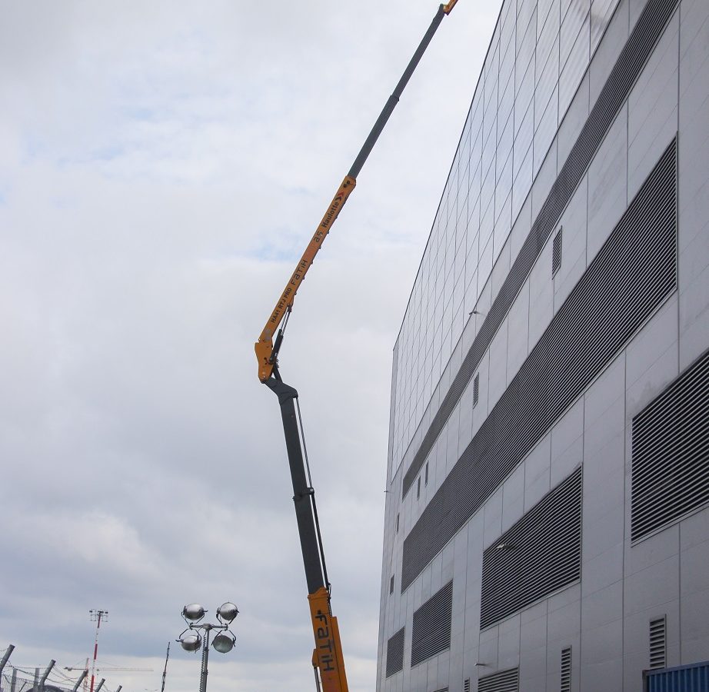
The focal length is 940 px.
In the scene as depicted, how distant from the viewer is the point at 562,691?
2356 centimetres

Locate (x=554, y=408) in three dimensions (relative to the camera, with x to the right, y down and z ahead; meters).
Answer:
(5.64, 1.77, 26.67)

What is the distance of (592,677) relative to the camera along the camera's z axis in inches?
846

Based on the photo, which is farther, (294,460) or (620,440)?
(294,460)

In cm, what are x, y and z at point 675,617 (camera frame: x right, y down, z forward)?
(589, 499, 1731)

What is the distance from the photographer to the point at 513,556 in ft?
99.6

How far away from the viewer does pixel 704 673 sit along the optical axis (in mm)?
14734

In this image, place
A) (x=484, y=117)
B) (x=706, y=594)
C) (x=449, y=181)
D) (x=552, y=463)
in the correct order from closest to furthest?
(x=706, y=594)
(x=552, y=463)
(x=484, y=117)
(x=449, y=181)

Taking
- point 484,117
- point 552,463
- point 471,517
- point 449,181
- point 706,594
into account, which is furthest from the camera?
point 449,181

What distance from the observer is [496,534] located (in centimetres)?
3309

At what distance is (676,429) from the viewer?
1820cm

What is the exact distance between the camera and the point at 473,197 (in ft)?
149

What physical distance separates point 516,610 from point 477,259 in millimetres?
17636

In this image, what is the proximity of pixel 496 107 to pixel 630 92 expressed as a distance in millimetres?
19680

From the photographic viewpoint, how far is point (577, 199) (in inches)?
1025

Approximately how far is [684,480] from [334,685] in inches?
444

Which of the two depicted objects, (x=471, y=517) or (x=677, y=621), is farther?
(x=471, y=517)

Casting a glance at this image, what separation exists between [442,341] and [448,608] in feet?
47.5

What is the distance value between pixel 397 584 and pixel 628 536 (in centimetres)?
4274

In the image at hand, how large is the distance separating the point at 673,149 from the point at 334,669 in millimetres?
15041

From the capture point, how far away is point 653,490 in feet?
62.2

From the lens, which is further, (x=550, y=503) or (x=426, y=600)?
(x=426, y=600)

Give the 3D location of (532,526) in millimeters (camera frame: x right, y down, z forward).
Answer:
(5319, 5388, 28188)
